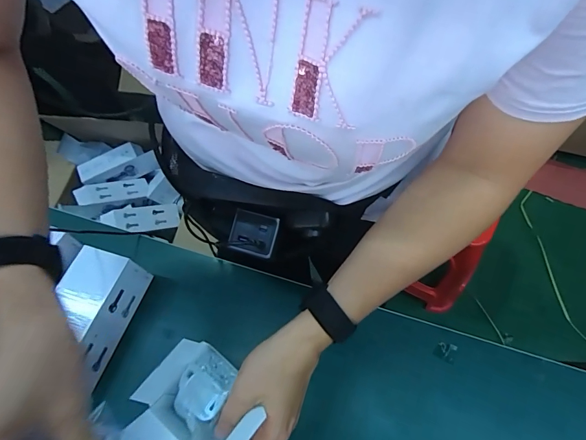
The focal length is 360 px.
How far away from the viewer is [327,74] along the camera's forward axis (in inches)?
6.74

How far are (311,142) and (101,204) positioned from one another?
100.7 cm

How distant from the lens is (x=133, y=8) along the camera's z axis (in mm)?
179

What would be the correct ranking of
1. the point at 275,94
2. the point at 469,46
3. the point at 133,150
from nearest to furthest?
the point at 469,46, the point at 275,94, the point at 133,150

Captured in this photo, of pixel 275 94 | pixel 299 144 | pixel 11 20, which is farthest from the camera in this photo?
pixel 11 20

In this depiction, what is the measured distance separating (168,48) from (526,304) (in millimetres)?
1380

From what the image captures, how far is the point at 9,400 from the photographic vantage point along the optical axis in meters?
0.219

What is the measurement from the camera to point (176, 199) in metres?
1.120

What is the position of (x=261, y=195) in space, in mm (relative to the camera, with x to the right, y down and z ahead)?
(-28, -23, 351)

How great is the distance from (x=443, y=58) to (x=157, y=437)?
0.348 metres

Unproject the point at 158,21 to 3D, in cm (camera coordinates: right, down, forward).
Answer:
(-6.2, -9.3, 18.0)

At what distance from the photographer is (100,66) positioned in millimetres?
1064

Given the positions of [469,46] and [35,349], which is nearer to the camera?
[469,46]

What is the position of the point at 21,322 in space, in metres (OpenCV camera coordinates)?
(-0.164, 0.063, 0.237)

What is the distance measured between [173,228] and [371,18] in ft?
3.167

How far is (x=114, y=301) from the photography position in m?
0.489

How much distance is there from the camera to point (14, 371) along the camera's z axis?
225 mm

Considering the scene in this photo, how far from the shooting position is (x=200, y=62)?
0.188 m

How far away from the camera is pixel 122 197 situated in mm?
1096

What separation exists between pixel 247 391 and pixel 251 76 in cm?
25.1

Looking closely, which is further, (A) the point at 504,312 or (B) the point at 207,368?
(A) the point at 504,312

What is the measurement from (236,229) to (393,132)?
0.243 metres

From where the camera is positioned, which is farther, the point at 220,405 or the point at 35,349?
the point at 220,405
